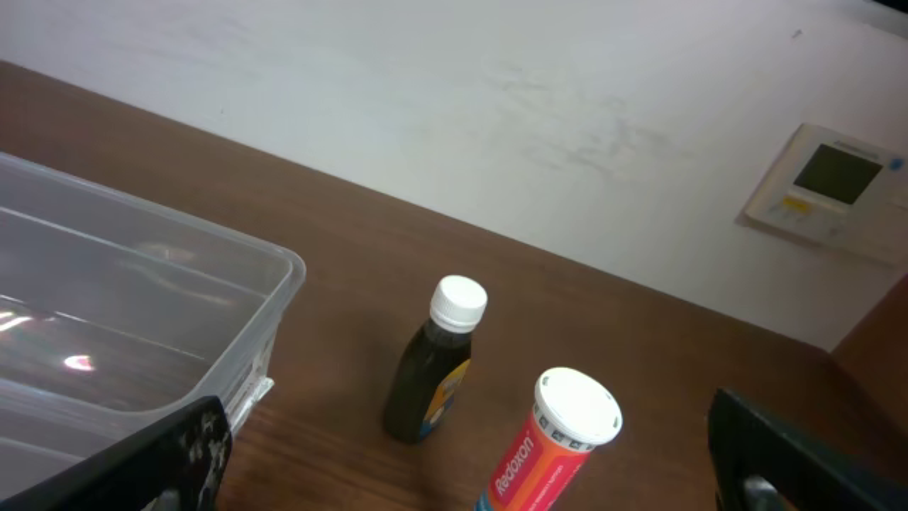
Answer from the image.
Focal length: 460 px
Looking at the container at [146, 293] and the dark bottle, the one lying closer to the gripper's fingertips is the dark bottle.
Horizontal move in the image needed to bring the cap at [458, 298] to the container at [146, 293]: left.
